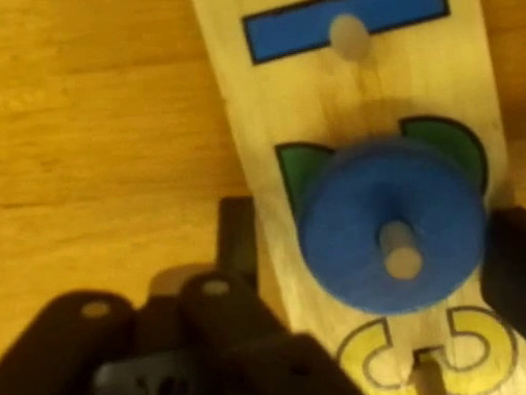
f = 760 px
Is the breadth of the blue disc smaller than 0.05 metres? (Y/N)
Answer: Y
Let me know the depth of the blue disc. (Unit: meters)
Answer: about 0.150 metres
